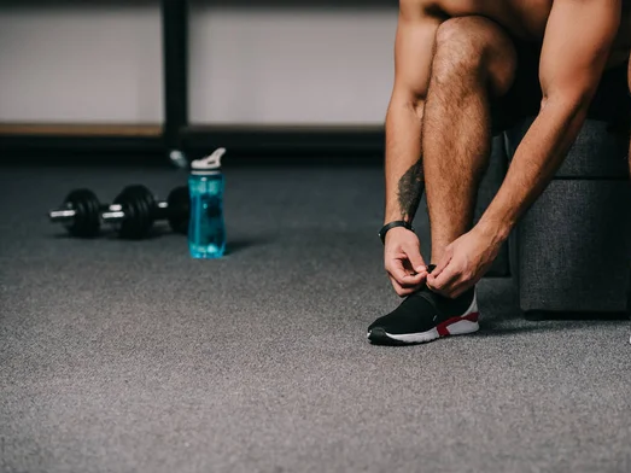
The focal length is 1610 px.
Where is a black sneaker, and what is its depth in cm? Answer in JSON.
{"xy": [426, 319], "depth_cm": 310.7}
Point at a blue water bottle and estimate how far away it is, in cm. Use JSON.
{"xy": [206, 208], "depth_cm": 428.2}
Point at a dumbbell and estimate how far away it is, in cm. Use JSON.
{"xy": [147, 211], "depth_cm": 448.5}
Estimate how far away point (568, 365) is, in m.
2.95
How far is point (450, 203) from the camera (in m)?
3.20
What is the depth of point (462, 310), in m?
3.19
